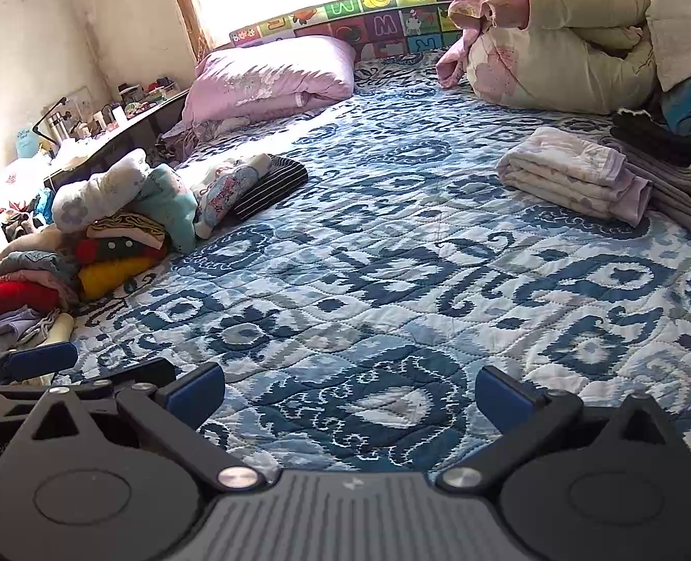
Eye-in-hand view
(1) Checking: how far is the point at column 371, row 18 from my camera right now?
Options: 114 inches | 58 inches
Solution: 58 inches
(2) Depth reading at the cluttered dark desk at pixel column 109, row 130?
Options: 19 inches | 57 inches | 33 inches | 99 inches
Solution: 57 inches
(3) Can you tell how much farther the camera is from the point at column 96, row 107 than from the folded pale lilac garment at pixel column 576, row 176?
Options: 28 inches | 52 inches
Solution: 52 inches
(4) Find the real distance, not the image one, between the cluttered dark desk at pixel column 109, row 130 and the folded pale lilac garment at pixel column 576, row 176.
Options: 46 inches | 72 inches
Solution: 72 inches
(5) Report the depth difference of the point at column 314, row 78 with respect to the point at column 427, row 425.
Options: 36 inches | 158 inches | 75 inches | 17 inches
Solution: 36 inches
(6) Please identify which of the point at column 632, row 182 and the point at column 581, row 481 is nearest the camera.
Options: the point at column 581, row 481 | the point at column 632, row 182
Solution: the point at column 581, row 481
